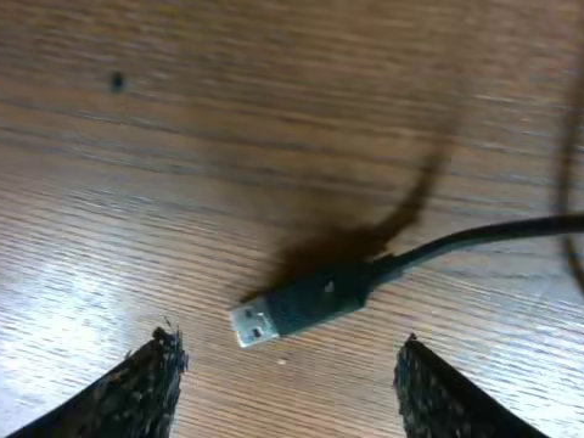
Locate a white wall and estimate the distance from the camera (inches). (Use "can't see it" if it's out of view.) can't see it
